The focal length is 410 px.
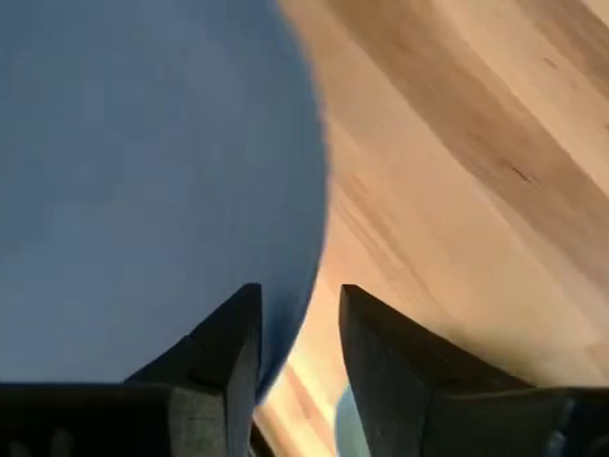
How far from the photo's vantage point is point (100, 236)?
12.3cm

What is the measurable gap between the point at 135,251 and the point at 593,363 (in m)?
0.250

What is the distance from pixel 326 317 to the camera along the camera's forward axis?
338 mm

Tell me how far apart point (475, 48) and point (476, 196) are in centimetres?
8.1

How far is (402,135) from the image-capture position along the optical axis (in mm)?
266

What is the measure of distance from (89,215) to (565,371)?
26.4 cm

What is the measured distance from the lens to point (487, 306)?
0.263 m

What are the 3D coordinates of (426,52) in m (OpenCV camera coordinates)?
(0.071, -0.102, 0.246)

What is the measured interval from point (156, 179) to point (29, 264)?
0.052 meters

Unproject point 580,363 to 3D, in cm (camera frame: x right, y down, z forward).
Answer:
(15.4, 7.6, 24.2)

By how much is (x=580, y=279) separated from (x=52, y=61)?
0.266 m

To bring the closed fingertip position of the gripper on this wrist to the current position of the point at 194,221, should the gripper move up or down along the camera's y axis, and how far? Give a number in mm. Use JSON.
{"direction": "up", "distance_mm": 22}

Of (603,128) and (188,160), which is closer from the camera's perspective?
(188,160)

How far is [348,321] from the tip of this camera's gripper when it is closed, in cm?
1.5

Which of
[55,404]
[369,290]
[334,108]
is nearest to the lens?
[55,404]

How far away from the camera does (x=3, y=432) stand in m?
0.034

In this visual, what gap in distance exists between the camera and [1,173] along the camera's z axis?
13.0cm

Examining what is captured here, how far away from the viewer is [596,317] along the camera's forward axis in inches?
9.15

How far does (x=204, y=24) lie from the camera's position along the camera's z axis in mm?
114

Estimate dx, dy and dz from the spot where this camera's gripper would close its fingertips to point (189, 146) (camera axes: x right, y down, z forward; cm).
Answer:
(-3.4, -4.4, 0.9)

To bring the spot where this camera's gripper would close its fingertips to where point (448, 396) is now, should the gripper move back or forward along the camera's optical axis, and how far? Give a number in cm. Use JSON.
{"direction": "back", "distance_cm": 5.2}

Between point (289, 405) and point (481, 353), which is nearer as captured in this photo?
point (481, 353)

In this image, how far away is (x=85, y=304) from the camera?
0.121 metres

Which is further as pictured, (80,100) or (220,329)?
(80,100)

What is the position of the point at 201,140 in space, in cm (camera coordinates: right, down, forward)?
(-3.0, -2.6, 11.7)

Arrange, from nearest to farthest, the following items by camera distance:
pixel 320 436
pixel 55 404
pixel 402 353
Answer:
pixel 55 404
pixel 402 353
pixel 320 436

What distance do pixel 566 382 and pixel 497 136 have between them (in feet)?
0.485
